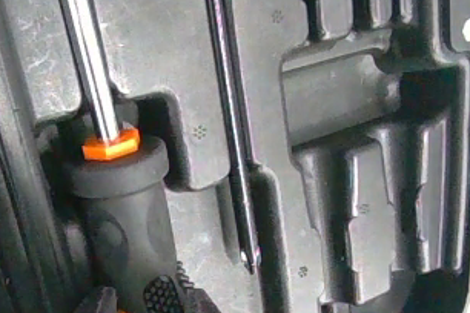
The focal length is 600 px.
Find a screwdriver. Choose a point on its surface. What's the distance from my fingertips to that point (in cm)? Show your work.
Where the fingertips would meet: at (147, 302), depth ≈ 14.9 cm
Screwdriver: at (119, 177), depth ≈ 13.4 cm
Forward = object depth - fingertip depth = 13.4 - 14.9 = -1.5 cm
Right of the fingertips ≈ -0.6 cm
Down from the fingertips ≈ -3.0 cm
Distance = sqrt(forward^2 + right^2 + down^2) = sqrt((-1.5)^2 + (-0.6)^2 + (-3.0)^2) = 3.4 cm
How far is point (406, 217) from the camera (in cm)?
19.6
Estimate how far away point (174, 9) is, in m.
0.14
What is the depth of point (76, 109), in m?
0.14
